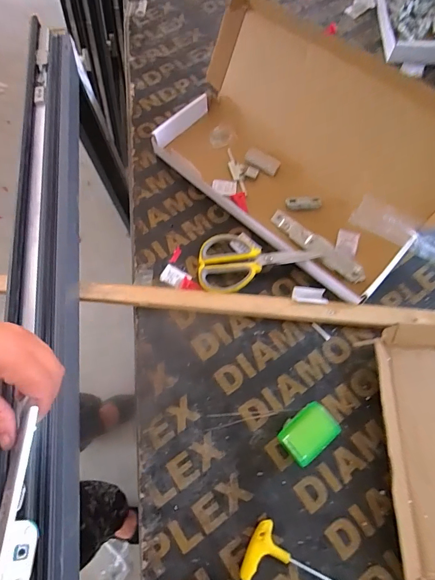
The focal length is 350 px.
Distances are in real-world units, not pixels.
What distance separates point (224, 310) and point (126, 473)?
884 millimetres

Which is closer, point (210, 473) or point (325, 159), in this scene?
point (210, 473)

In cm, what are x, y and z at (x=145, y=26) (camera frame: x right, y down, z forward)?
(-14.8, -54.3, 71.4)

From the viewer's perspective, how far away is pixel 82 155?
1.46m

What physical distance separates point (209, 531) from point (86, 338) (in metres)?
1.11

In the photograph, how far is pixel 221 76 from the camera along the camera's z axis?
58.2 centimetres

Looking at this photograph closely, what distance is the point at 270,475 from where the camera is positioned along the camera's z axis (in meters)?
0.41

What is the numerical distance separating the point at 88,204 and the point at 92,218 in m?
0.13

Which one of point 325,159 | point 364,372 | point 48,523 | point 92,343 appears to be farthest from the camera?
point 92,343

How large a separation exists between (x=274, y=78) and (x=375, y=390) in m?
0.48

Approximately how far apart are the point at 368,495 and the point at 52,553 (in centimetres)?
33.8

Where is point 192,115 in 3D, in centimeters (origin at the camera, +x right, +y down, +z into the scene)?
(-4.1, -29.3, 58.4)

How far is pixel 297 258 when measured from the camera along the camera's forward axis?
47.0 centimetres

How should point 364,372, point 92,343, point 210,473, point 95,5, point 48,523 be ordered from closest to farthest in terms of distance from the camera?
point 48,523, point 210,473, point 364,372, point 95,5, point 92,343

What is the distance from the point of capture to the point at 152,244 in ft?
1.69

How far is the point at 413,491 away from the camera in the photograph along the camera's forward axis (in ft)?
1.32

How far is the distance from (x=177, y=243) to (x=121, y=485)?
2.977 ft

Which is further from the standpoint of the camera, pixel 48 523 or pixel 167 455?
pixel 167 455

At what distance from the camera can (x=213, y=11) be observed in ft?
2.41

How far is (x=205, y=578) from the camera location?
1.215 ft

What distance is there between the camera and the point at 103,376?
1289 mm

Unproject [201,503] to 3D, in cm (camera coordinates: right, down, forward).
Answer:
(-1.8, 24.4, 39.5)

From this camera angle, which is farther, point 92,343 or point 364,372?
point 92,343
